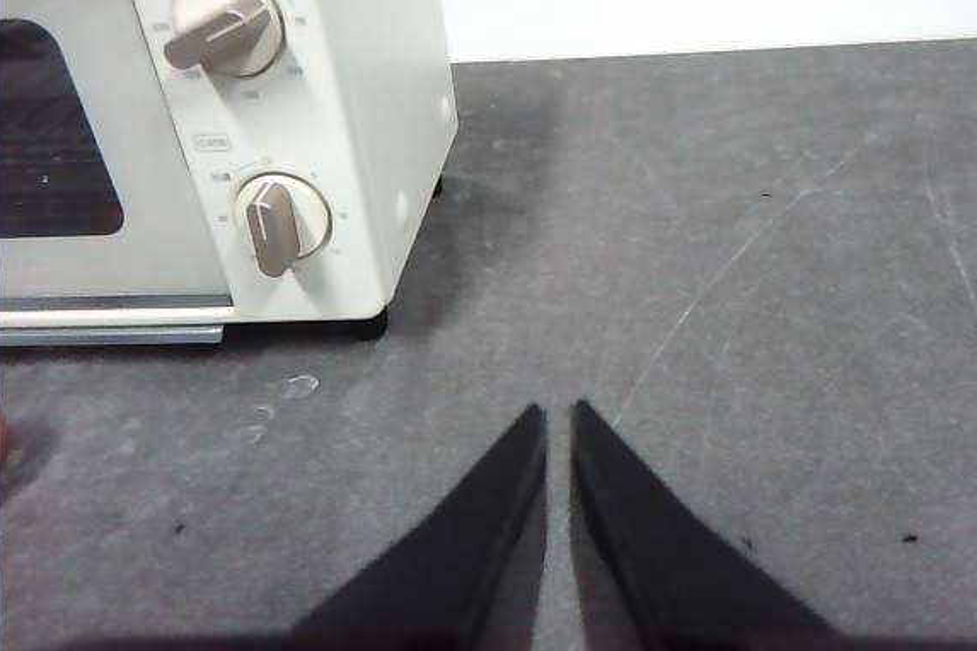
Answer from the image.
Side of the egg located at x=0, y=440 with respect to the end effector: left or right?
left
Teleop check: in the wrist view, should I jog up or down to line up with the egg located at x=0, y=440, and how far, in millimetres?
103 millimeters down
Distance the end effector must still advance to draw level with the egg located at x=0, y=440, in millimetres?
139 millimeters
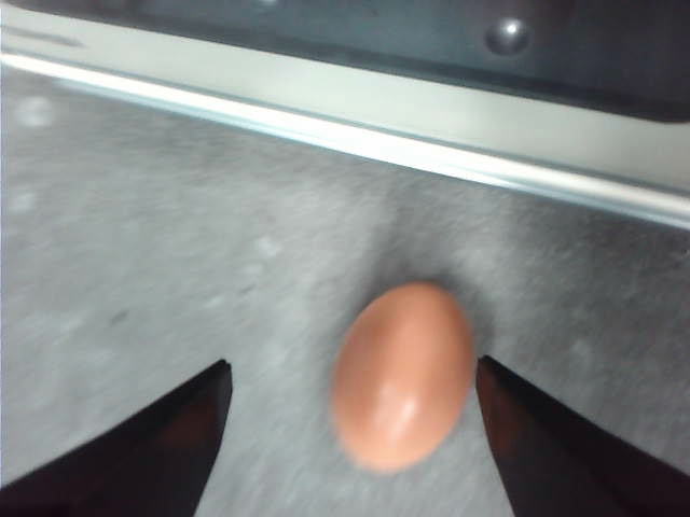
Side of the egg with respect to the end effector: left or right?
right
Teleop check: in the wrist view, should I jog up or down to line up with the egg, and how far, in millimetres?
14 millimeters down
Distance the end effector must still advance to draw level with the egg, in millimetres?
19 millimeters
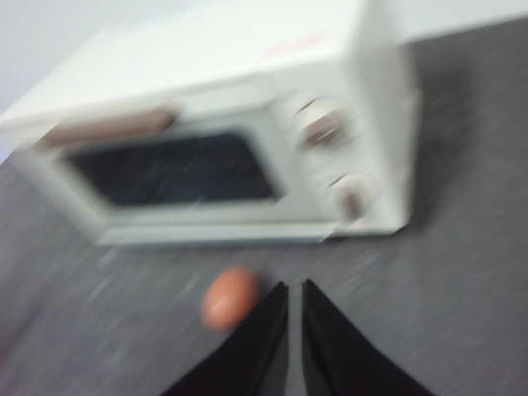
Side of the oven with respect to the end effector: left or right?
left
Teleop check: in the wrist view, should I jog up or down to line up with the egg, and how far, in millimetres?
159 millimeters down
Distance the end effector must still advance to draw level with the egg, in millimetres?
224 millimeters
